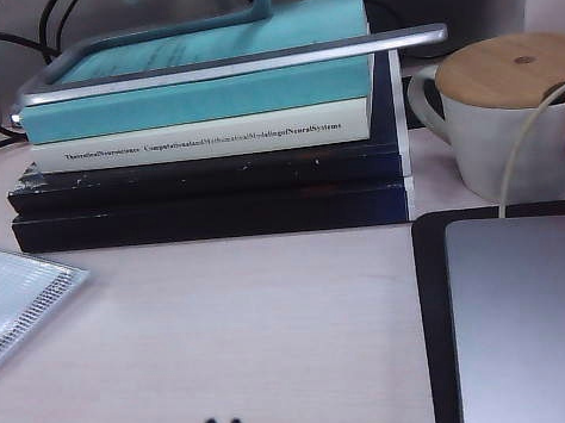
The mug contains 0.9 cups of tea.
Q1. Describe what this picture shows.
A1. A pale desk holds a stack of books with a grey metal frame on top, a mug, a flat silver device on a black mat, and part of a clear plastic item at the left edge.

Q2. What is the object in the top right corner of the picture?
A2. It is a white mug with a wooden lid.

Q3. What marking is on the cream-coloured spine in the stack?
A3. It has a line of small dark printed text running along it.

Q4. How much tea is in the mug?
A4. The mug contains 0.9 cups of tea.

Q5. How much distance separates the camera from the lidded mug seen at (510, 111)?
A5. approximately 0.300 m

